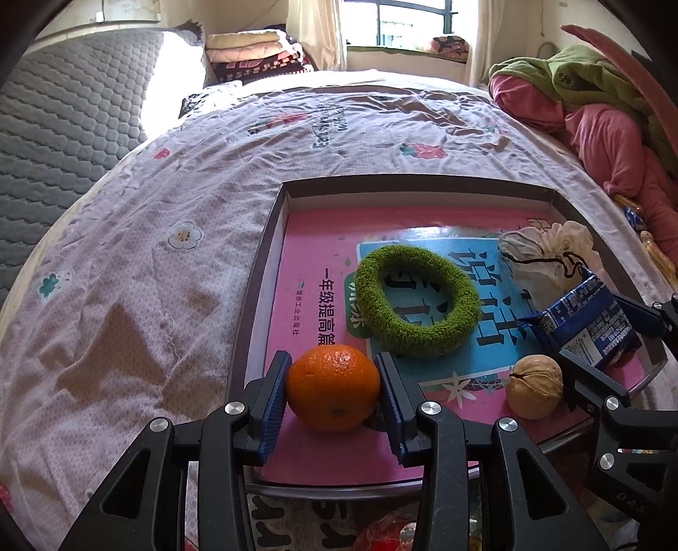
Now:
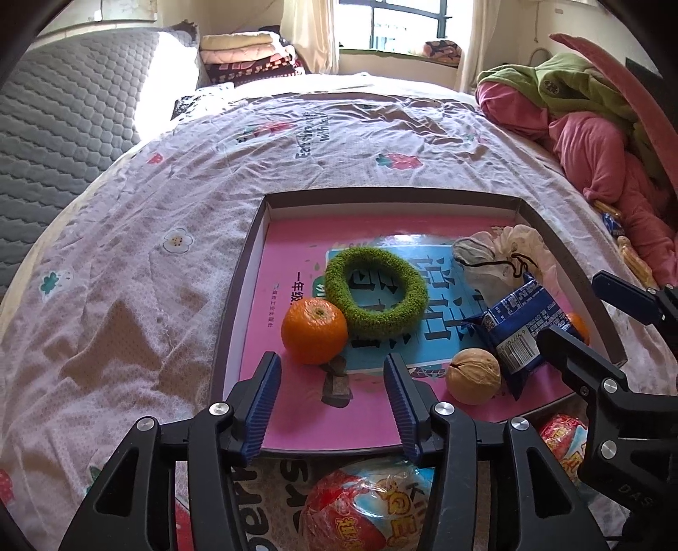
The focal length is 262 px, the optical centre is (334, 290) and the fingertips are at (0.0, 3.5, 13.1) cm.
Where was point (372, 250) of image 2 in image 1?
[409, 248]
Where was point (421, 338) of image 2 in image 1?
[473, 343]
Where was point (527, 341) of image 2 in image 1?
[587, 346]
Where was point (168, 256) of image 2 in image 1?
[174, 253]
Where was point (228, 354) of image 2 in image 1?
[246, 366]
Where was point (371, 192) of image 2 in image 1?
[401, 180]
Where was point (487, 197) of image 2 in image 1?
[523, 188]
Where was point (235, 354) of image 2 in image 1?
[255, 367]
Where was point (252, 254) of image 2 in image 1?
[272, 249]
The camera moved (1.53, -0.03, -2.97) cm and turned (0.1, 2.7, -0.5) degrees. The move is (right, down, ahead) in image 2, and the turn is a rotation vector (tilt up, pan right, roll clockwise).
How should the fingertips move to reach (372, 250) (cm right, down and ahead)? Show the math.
Match in image 1: (409, 248)
Lens distortion: too large to triangulate
Depth by eye ≈ 19.6 cm
Right of the camera = (x − centre x) × depth / focal length = (372 − 334) × 19.6 / 262 = 2.8 cm
Down from the camera = (y − centre y) × depth / focal length = (250 − 290) × 19.6 / 262 = -3.0 cm
Offset = (right, down, depth) − fingertips = (2.8, -3.0, 19.6) − (0.0, 3.5, 13.1) = (2.8, -6.5, 6.5) cm
If I closed now, would that point be between the fingertips? no
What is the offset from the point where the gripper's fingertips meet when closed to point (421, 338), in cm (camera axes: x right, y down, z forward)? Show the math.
Match in image 1: (473, 343)
Lens distortion: too large to triangulate
Depth by eye ≈ 16.7 cm
Right of the camera ≈ 5.8 cm
Down from the camera ≈ 3.2 cm
Offset = (right, down, depth) − fingertips = (5.8, 3.2, 16.7) − (0.0, 3.5, 13.1) = (5.8, -0.3, 3.6) cm
If I closed now, would that point be between the fingertips? no
